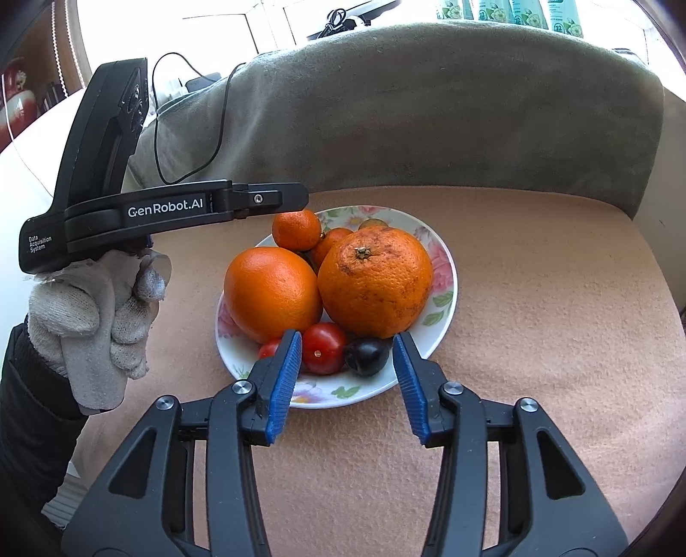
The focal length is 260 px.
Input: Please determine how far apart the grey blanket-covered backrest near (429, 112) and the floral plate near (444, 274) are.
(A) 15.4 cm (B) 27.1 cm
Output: A
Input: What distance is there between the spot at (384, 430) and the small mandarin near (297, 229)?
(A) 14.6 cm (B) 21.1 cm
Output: A
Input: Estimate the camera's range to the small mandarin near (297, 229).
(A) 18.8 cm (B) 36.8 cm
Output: A
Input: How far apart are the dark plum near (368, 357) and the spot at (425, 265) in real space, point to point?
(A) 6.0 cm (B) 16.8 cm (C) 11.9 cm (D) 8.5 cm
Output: A
